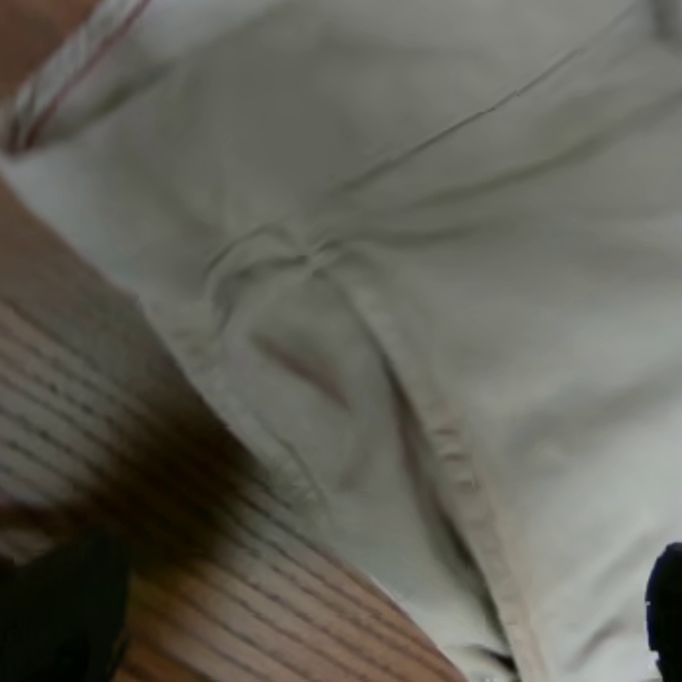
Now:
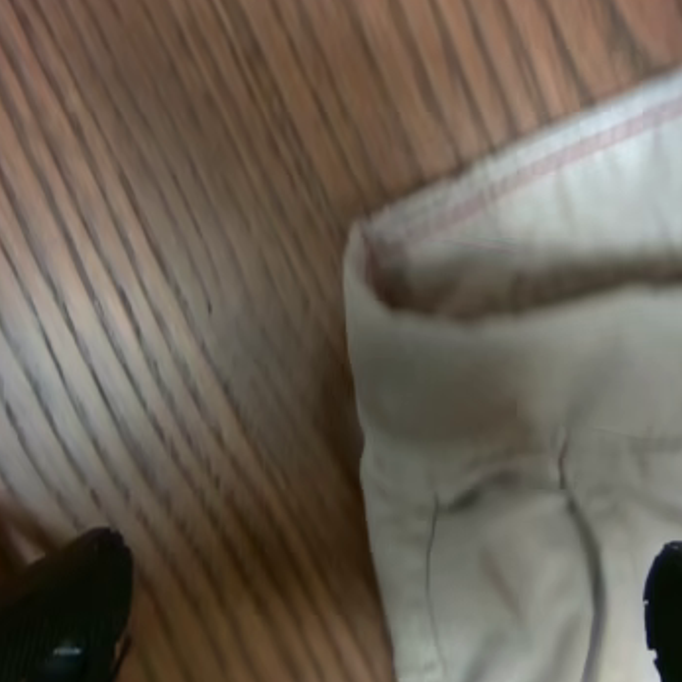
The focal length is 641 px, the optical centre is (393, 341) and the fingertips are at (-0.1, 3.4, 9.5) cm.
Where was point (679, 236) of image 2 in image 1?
out of view
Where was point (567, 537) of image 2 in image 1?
[329, 298]
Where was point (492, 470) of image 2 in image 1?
[225, 268]
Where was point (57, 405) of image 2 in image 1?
out of view
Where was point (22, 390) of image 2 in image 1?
out of view
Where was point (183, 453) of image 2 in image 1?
[37, 391]
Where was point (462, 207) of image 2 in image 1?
[104, 45]
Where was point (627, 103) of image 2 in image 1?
out of view
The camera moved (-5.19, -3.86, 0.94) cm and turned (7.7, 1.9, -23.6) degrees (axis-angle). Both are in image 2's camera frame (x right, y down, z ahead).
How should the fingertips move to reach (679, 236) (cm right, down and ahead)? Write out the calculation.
Same point in image 1: out of view, so can't triangulate
Depth ≈ 13.8 cm
Right of the camera = (x − centre x) × depth ÷ focal length = (679 − 393) × 13.8 ÷ 641 = 6.2 cm
Down from the camera = (y − centre y) × depth ÷ focal length = (236 − 341) × 13.8 ÷ 641 = -2.3 cm
From the fingertips = (right, down, depth) − fingertips = (6.2, -2.3, 13.8) − (-0.1, 3.4, 9.5) = (6.3, -5.7, 4.3) cm
Between the fingers? no
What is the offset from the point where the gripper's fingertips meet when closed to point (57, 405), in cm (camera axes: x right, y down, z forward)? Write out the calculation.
Same point in image 1: out of view, so can't triangulate
Depth ≈ 14.3 cm
Right of the camera = (x − centre x) × depth ÷ focal length = (57 − 393) × 14.3 ÷ 641 = -7.5 cm
Down from the camera = (y − centre y) × depth ÷ focal length = (405 − 341) × 14.3 ÷ 641 = 1.4 cm
From the fingertips = (right, down, depth) − fingertips = (-7.5, 1.4, 14.3) − (-0.1, 3.4, 9.5) = (-7.4, -2.0, 4.8) cm
Between the fingers? no
